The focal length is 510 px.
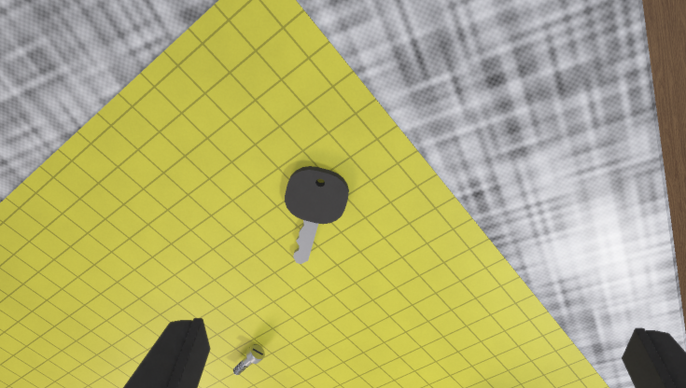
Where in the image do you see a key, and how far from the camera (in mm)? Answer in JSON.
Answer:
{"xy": [315, 203], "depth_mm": 224}

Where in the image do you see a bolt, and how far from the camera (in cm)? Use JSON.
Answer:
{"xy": [251, 356], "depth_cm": 27.4}

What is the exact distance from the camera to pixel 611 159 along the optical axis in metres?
0.20

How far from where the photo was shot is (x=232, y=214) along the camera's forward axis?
0.772ft

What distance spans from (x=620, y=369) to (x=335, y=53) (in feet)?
0.74

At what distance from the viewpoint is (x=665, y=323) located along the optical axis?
0.819ft

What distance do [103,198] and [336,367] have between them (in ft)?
0.49

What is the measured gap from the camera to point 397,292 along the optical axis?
253mm

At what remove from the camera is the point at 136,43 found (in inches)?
7.70

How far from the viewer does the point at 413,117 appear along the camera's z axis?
0.661 ft

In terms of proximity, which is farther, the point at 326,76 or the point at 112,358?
the point at 112,358

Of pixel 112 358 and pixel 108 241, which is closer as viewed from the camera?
pixel 108 241

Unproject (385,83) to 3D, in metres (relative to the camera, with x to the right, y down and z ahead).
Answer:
(0.016, -0.042, 0.195)

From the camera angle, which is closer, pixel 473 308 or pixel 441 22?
pixel 441 22

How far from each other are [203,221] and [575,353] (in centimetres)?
20.1

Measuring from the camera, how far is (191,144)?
21.7 cm

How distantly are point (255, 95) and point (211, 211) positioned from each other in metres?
0.06

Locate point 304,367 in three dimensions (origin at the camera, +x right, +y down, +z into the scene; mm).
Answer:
(-21, 97, 289)

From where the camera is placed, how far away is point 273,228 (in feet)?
0.78
